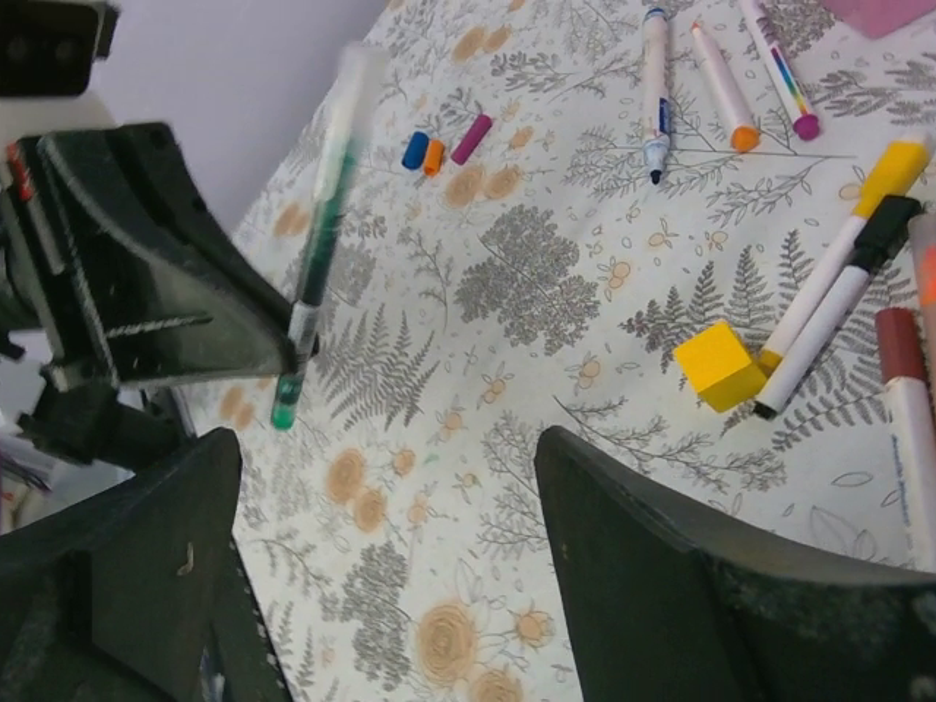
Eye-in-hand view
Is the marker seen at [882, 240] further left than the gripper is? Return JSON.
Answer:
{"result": false}
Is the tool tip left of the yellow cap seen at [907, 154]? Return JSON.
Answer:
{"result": true}
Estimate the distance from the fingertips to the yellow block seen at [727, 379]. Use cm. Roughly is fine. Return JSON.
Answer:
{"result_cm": 18}
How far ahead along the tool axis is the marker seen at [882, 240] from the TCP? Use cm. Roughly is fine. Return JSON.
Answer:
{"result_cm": 12}
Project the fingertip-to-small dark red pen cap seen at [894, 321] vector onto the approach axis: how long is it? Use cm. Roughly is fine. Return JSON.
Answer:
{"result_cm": 8}
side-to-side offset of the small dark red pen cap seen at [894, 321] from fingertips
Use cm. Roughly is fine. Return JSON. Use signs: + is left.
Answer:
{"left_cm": -19}
